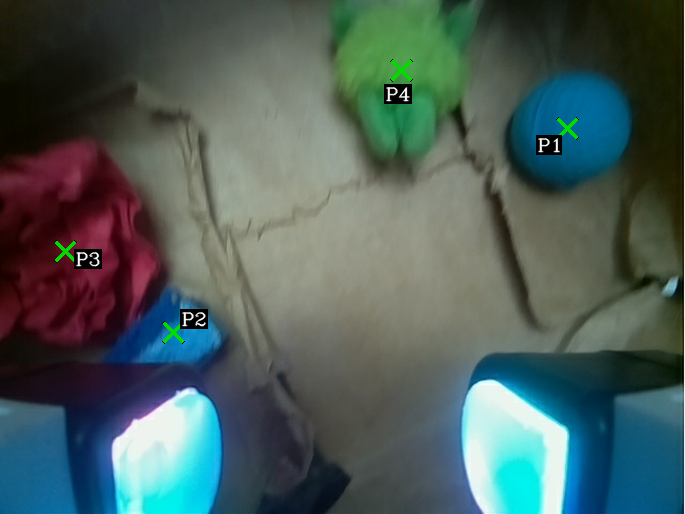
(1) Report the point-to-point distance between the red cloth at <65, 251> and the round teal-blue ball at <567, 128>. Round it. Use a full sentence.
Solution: Going straight from the red cloth at <65, 251> to the round teal-blue ball at <567, 128> covers 16cm.
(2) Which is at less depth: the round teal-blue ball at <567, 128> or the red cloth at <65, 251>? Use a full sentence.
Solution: Checking the round teal-blue ball at <567, 128> against the red cloth at <65, 251>, the one with less depth is the red cloth.
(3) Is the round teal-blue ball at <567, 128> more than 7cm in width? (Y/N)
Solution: N
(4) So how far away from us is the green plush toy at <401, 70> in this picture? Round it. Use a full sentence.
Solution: The z-distance from the camera to the green plush toy at <401, 70> is 11cm.
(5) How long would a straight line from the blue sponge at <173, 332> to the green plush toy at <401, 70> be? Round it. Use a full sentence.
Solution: Measured in 3D, the distance from the blue sponge at <173, 332> to the green plush toy at <401, 70> is 10cm.
